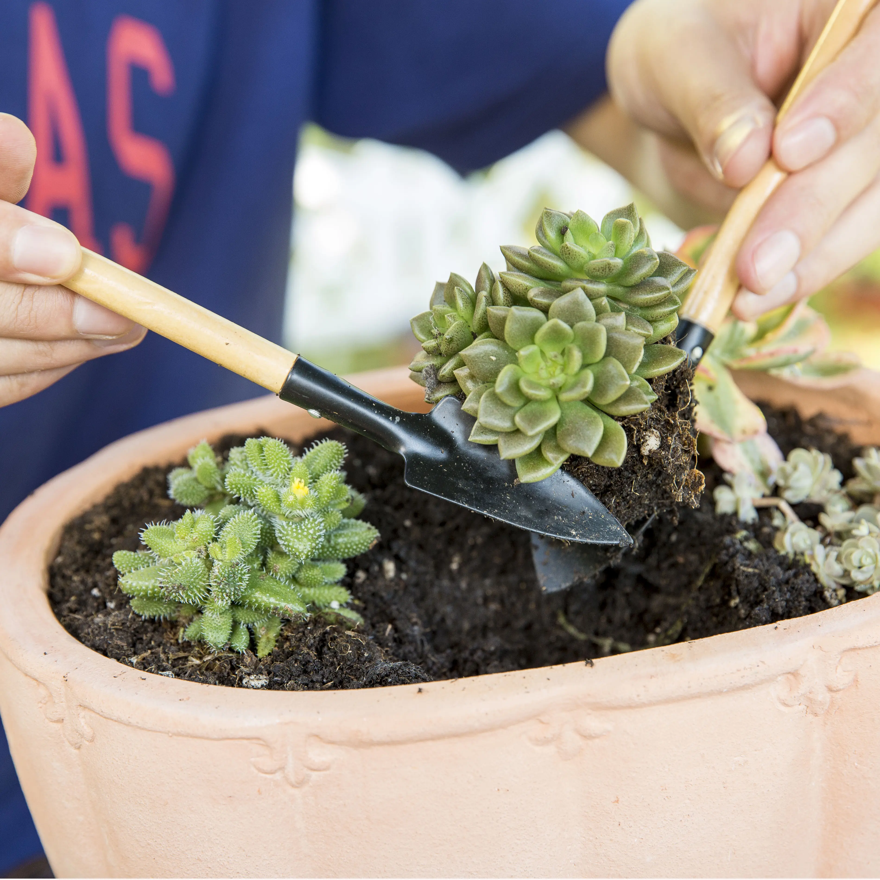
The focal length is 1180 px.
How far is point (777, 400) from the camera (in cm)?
46.6
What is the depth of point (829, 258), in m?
0.408
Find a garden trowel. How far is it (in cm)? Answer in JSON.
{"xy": [360, 411], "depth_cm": 35.2}
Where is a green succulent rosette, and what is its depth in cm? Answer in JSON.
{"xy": [250, 543], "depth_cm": 35.0}
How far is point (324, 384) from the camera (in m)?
0.347
